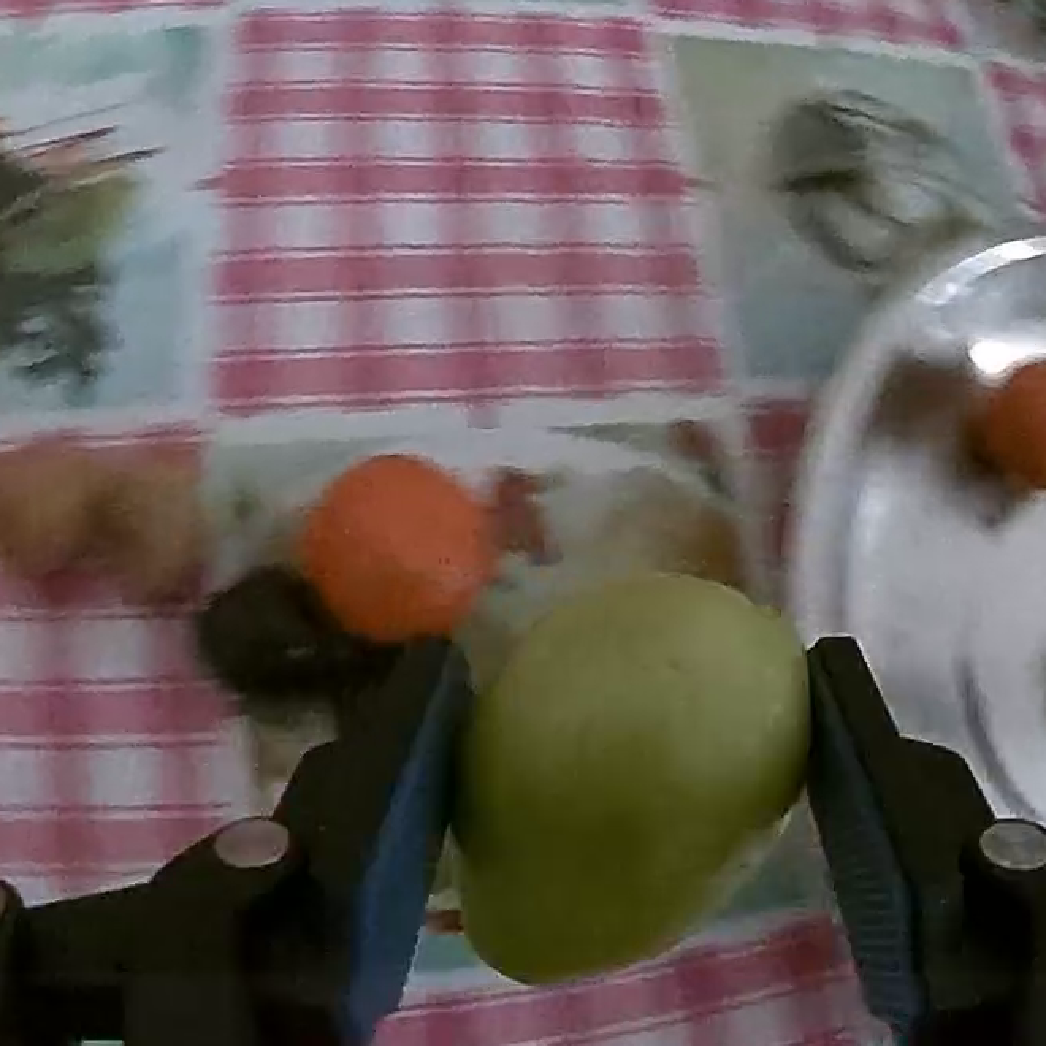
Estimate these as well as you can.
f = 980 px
**If this were one lens of a stereo pair, which would show the smaller disparity between left and right images: the green fruit at (634, 742) or the small orange at (397, 549)?**
the small orange

**Would a leftward swipe starting at the green fruit at (634, 742), as seen by the camera, head toward the small orange at (397, 549)?**
yes

